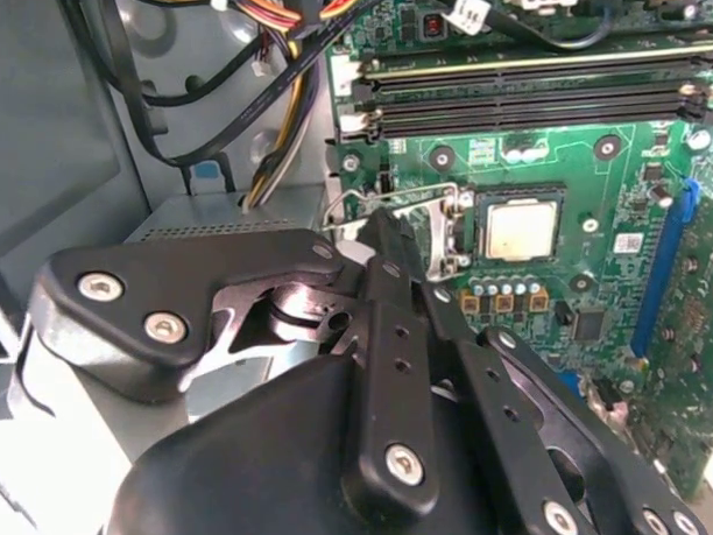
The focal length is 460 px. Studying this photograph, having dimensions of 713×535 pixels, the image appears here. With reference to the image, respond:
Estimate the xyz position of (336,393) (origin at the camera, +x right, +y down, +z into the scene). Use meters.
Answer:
(-0.004, 0.022, 0.081)

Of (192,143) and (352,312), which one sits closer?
(352,312)

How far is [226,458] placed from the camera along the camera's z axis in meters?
0.061

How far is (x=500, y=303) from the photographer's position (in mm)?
258

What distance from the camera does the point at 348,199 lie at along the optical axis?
22.9 cm

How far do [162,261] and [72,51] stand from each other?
0.171 m

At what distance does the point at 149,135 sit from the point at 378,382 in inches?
5.27

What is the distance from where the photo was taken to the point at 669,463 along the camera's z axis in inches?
9.60

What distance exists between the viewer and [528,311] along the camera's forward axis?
0.859 ft

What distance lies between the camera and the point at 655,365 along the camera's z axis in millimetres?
250

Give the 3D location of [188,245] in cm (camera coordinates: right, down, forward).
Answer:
(-3.4, -0.4, 9.2)

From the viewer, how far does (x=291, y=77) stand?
0.627 feet

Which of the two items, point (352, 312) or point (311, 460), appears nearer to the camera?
point (311, 460)

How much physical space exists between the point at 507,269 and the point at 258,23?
17.1 centimetres

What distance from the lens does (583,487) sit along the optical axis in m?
0.095

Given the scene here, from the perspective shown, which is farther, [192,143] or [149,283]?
[192,143]

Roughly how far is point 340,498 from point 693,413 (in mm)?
229
